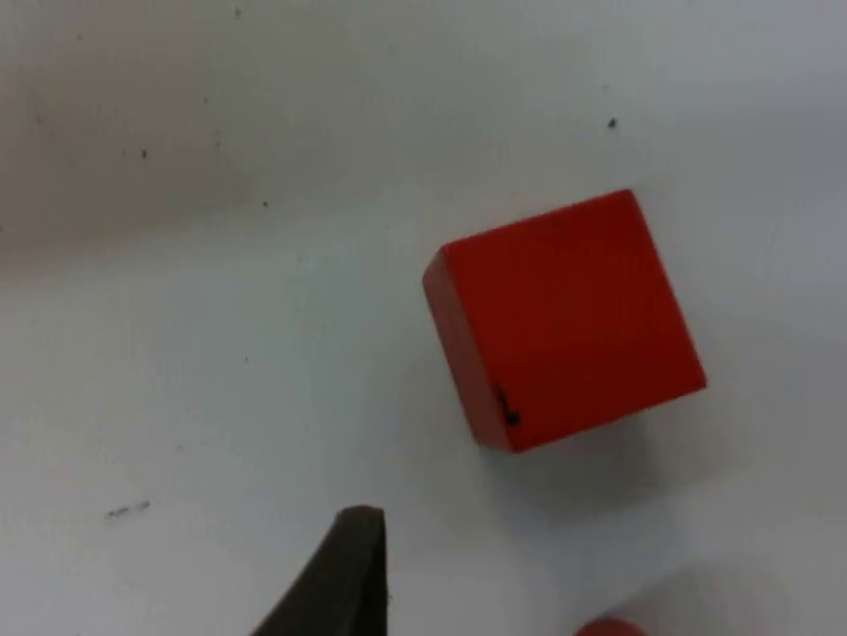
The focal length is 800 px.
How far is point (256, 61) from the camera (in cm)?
23.3
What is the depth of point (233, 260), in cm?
22.7
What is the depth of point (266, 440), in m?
0.22
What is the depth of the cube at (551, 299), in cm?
18.3
